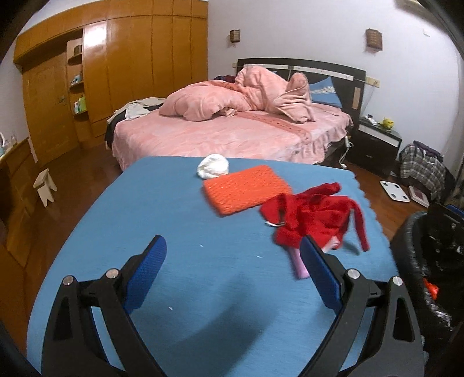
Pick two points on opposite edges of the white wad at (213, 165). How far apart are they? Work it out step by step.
Actual span ~ 6.7 cm
Endpoints: (196, 169), (229, 162)
Span in the image = sqrt((229 - 196)**2 + (169 - 162)**2) = 34 px
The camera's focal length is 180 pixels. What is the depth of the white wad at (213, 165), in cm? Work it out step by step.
Depth = focal length * actual span / span in the image = 180 * 6.7 / 34 = 35.5 cm
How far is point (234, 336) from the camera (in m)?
0.136
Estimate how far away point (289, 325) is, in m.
0.142
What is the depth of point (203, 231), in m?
0.256
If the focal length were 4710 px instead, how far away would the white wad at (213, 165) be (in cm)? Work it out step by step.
Depth = focal length * actual span / span in the image = 4710 * 6.7 / 34 = 928.1 cm
